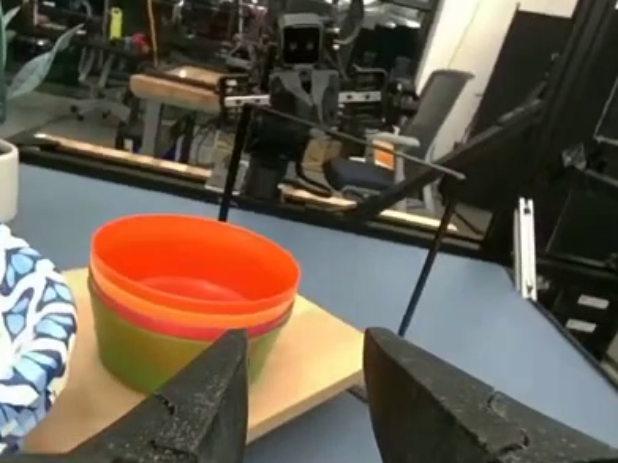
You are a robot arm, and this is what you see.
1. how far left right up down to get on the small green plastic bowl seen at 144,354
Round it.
3 inches left and 3 inches down
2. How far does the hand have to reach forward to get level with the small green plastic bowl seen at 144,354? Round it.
5 inches
